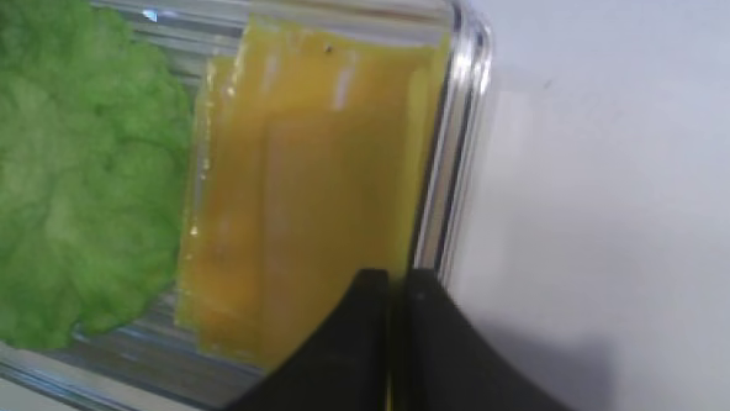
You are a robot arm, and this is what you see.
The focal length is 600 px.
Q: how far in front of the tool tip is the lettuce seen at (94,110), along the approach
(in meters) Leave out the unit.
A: 0.089
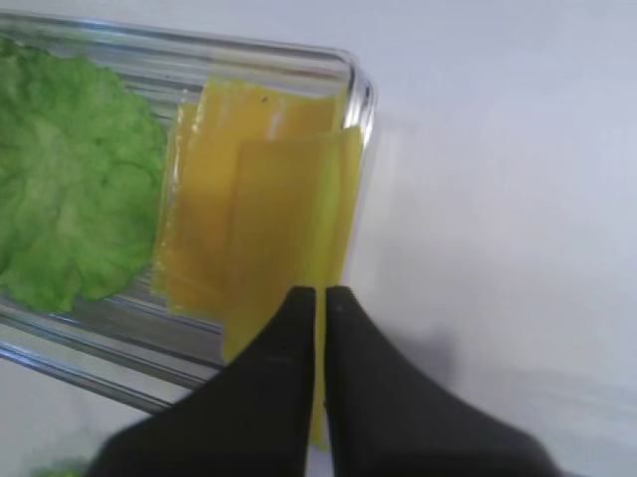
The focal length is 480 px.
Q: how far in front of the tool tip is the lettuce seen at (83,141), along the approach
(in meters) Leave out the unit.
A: 0.118
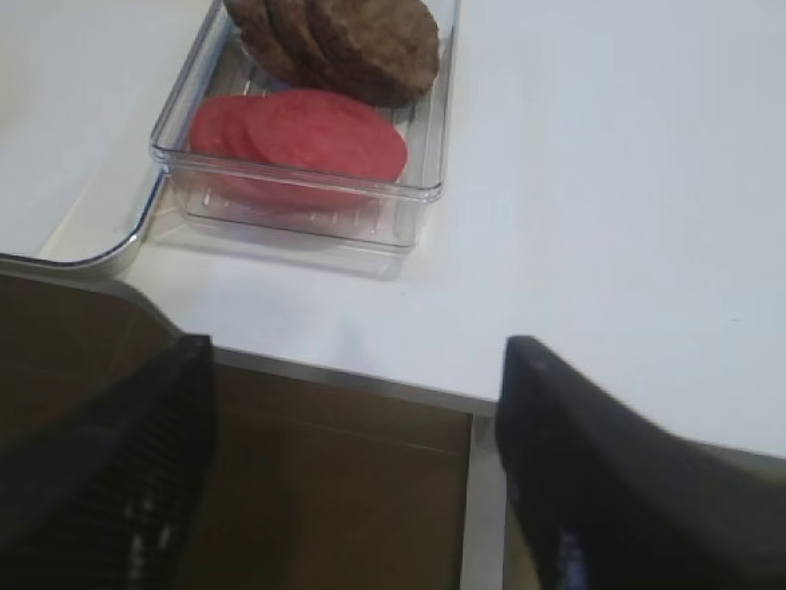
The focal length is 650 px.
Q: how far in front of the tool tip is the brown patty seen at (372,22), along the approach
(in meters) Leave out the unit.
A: 0.281
